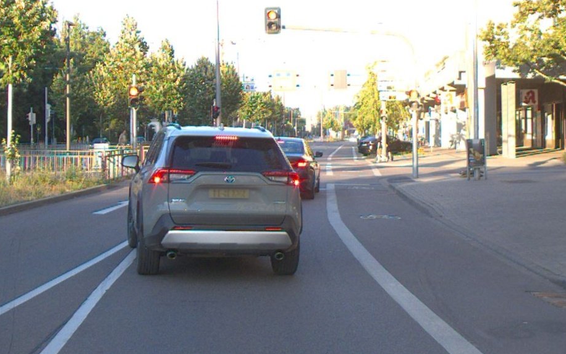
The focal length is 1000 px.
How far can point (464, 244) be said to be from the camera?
1526 cm

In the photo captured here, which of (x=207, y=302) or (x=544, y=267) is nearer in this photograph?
(x=207, y=302)

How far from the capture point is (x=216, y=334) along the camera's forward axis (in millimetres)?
8003

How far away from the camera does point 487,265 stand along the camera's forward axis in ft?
42.7

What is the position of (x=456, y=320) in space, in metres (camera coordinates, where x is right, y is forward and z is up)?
(1.56, 8.98, -1.22)

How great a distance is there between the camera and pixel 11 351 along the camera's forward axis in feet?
23.7

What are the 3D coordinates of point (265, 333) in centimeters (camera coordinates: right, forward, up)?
(-14, 821, -122)

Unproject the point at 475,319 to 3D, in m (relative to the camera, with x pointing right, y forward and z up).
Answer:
(1.73, 9.04, -1.22)

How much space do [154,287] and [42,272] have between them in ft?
5.17

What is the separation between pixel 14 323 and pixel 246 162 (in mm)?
3231

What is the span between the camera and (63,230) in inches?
642

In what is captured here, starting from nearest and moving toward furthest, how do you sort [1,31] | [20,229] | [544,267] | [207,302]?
[207,302] → [544,267] → [20,229] → [1,31]

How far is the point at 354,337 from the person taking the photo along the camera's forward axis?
8.13 m

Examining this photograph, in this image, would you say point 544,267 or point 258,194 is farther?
point 544,267

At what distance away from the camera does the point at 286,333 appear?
8.27 metres

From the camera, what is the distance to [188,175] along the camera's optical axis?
34.5 ft

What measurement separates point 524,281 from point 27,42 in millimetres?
17598

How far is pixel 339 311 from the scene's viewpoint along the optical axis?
9279 millimetres

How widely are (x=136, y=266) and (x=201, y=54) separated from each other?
60952 millimetres

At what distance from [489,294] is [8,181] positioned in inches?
669

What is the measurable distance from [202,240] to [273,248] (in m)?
0.76

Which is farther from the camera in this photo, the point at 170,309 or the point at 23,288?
the point at 23,288

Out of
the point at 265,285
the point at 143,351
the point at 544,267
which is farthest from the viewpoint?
the point at 544,267
